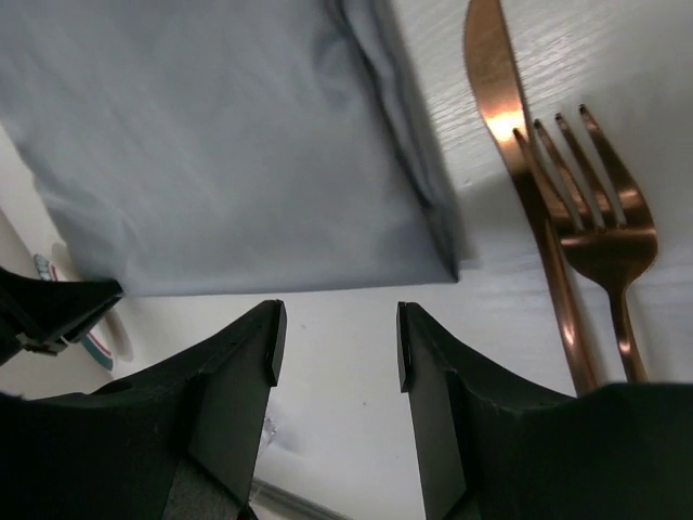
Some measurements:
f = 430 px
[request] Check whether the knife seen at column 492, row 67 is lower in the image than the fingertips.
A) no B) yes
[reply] A
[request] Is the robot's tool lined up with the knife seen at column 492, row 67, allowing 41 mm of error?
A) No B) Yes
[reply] A
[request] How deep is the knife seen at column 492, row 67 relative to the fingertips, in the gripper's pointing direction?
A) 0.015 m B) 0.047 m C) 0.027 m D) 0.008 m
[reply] B
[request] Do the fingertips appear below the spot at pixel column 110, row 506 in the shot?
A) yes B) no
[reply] B
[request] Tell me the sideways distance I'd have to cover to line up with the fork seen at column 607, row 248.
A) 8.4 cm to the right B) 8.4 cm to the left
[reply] A
